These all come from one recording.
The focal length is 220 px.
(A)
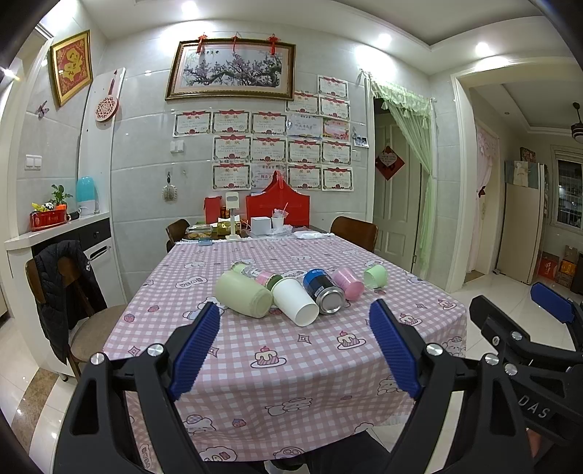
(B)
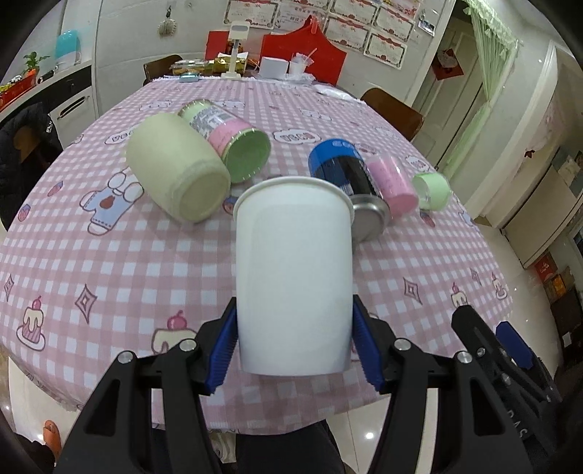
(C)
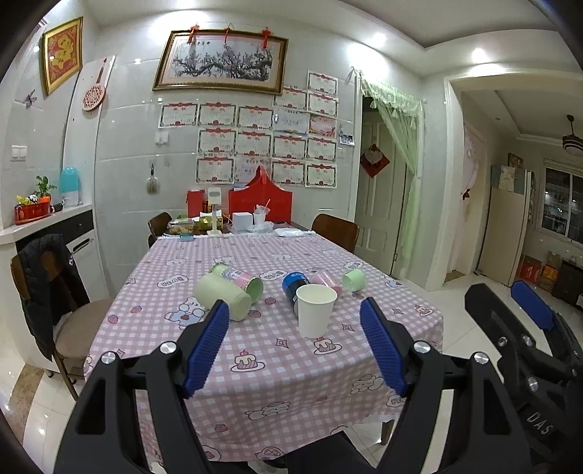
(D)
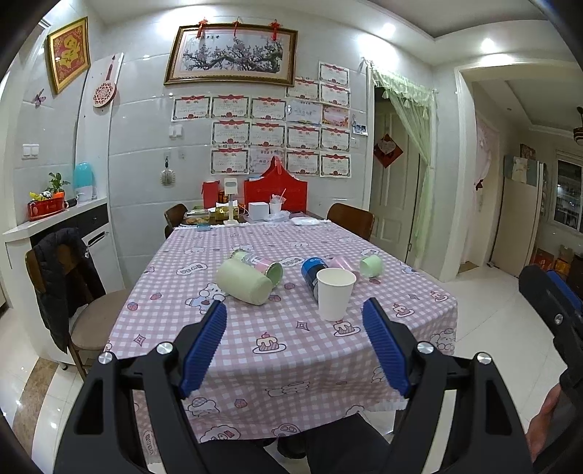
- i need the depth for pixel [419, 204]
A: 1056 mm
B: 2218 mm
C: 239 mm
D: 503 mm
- B: 2218 mm
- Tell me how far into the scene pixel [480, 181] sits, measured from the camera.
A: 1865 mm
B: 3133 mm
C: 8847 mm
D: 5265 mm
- A: 1865 mm
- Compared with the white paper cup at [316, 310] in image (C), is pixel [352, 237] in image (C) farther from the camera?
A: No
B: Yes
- B: Yes
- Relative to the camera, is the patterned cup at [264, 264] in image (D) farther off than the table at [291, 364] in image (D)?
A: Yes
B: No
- A: Yes
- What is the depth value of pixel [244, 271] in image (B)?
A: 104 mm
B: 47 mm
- A: 104 mm
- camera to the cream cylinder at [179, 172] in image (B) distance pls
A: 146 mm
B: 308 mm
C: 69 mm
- A: 146 mm
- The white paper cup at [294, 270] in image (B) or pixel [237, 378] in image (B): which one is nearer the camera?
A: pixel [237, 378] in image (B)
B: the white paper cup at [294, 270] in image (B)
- B: the white paper cup at [294, 270] in image (B)
